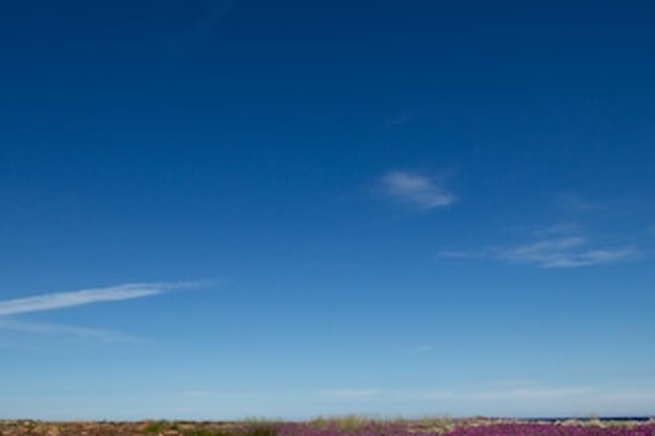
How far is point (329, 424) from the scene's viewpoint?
60178 mm

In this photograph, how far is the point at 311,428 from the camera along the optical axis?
195 ft

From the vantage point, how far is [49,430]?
6184 cm

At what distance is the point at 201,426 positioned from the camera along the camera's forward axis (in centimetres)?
7440

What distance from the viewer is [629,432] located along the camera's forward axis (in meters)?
26.4

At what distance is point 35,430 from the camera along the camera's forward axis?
60.3 meters
